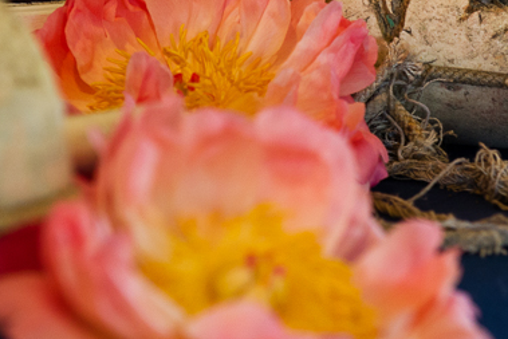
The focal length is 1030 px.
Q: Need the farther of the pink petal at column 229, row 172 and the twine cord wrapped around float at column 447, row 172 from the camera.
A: The twine cord wrapped around float.
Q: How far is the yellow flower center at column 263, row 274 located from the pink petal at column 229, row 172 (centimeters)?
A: 2.9 cm.
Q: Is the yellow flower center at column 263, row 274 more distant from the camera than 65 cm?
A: No.
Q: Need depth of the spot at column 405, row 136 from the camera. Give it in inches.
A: 17.5 in.
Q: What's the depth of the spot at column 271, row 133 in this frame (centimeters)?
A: 28.0 cm.
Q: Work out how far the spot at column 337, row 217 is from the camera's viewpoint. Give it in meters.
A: 0.280 m.
